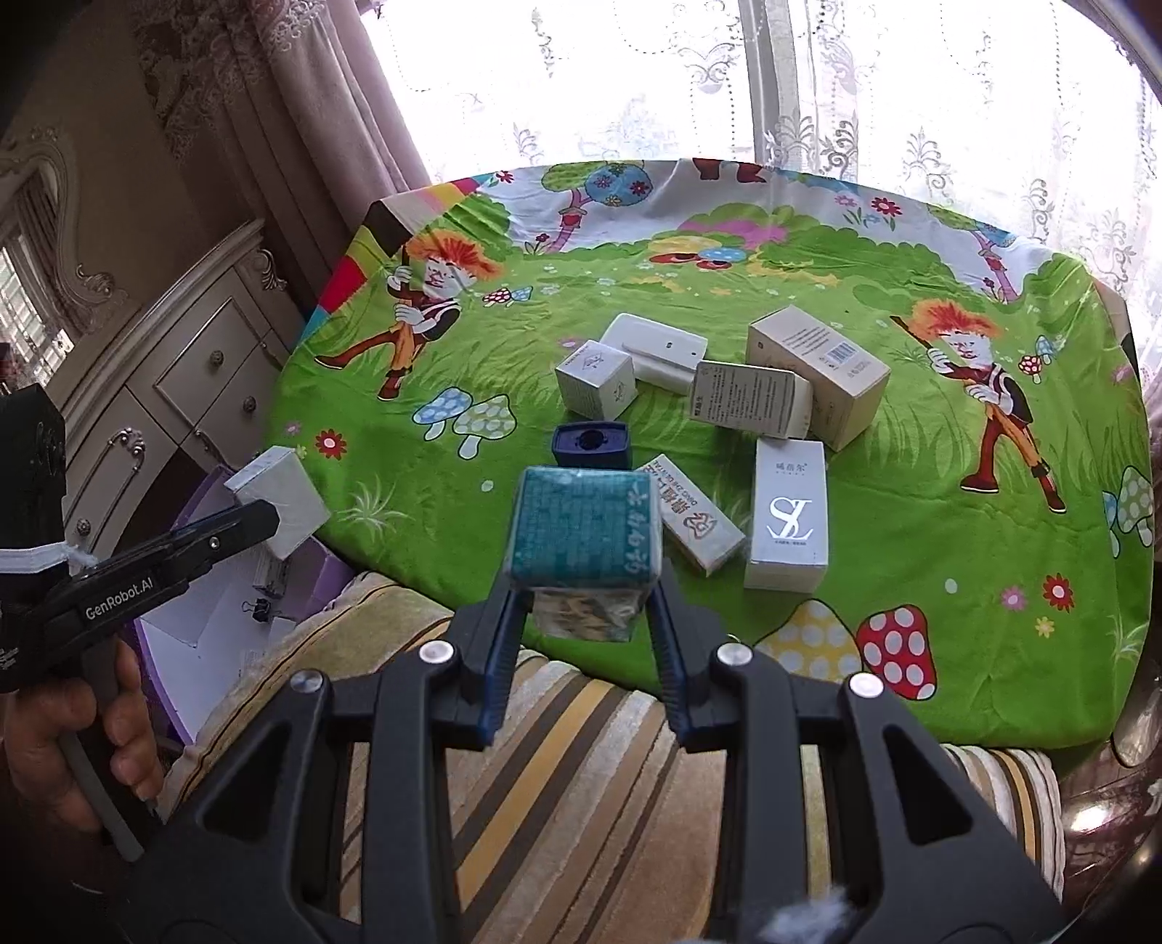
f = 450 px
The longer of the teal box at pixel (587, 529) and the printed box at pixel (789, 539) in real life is the printed box.
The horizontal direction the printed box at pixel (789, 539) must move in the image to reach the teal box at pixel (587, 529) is left.
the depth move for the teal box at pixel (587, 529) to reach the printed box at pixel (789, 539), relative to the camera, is farther
